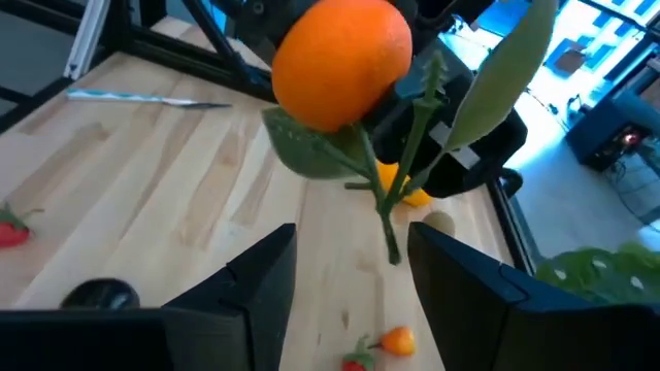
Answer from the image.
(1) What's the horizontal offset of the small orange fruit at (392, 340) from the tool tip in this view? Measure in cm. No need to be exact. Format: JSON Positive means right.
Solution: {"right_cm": 6}
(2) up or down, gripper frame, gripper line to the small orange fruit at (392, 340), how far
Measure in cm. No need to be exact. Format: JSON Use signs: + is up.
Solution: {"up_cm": -23}
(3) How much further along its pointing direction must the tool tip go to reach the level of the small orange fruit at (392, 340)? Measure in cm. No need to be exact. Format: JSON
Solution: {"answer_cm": 18}
